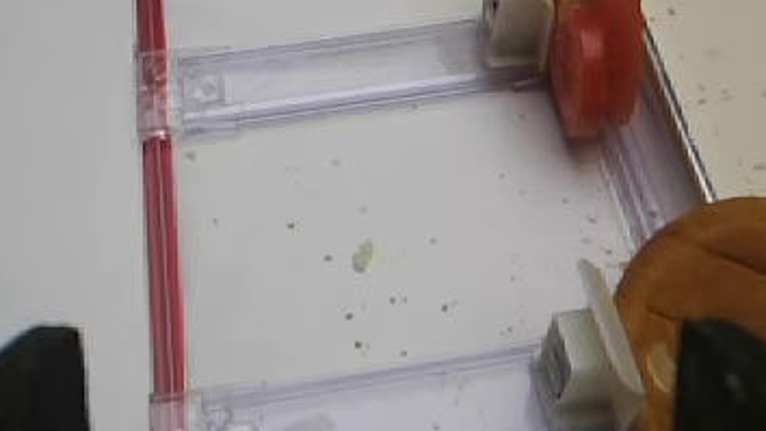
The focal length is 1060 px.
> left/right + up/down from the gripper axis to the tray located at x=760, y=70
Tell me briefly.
It's 14.8 cm to the right and 4.9 cm down.
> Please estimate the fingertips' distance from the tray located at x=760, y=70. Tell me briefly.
The gap is 32.3 cm.
